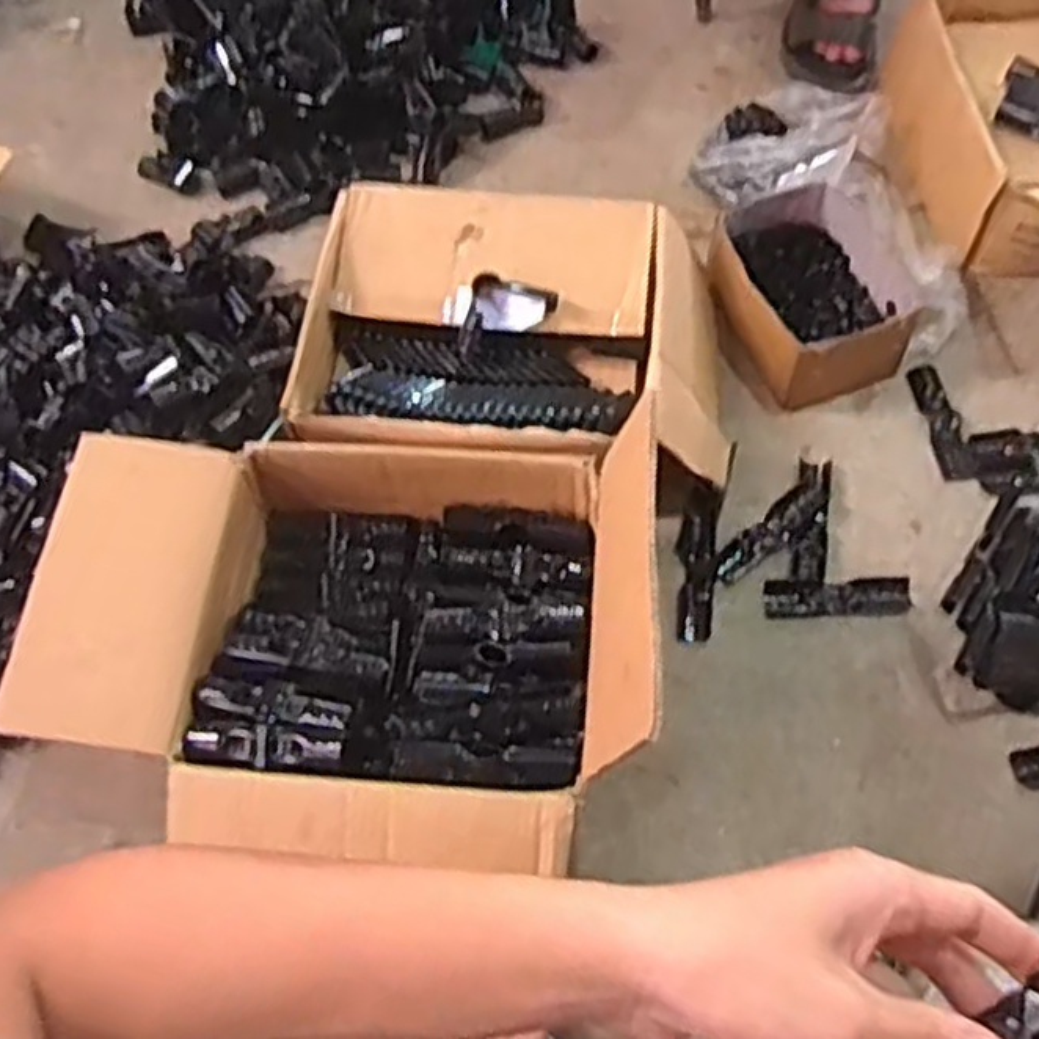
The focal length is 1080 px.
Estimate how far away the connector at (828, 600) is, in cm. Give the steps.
Opposite edges: (763, 600), (910, 596)
Actual size ~ 13.5 cm
Size in pixels = sqrt((910 - 763)**2 + (600 - 596)**2) = 147 px
Depth = focal length * actual size / size in pixels = 1080 * 13.5 / 147 = 99.2 cm
